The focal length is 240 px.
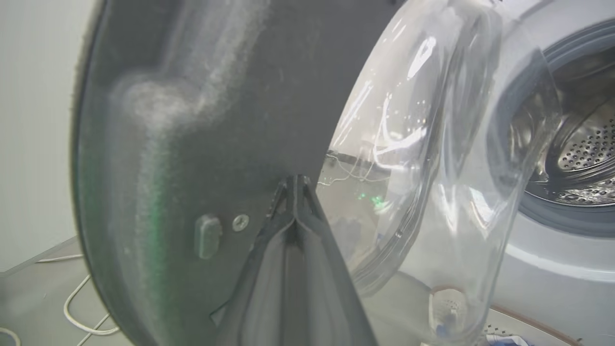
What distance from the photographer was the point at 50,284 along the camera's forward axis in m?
0.656

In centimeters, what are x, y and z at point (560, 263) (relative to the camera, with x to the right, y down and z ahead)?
(48.3, 18.5, 41.1)

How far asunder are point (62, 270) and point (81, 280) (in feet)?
0.320

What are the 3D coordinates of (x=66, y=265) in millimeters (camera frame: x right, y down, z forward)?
(-785, 325, 724)

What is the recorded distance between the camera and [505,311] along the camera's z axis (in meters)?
0.434

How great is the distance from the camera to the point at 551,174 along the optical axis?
39.2 centimetres

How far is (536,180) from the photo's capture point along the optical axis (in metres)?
0.403

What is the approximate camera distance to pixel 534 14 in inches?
12.47

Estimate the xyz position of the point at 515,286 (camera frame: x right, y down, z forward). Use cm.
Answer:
(43.6, 25.1, 46.2)

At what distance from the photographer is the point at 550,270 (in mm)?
415

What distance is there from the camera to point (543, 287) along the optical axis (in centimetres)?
43.1

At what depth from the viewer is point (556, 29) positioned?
0.312 m

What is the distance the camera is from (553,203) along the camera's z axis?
0.403 meters
